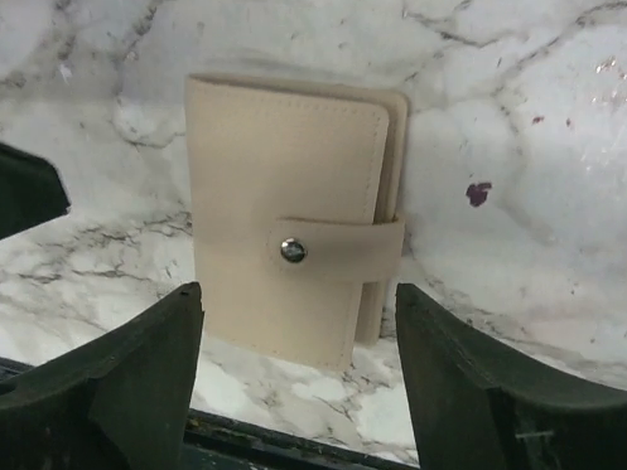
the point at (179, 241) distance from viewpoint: 221 mm
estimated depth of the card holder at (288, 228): 175 mm
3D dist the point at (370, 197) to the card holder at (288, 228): 31 mm
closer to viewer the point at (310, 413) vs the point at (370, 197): the point at (370, 197)
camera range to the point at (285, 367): 233 mm
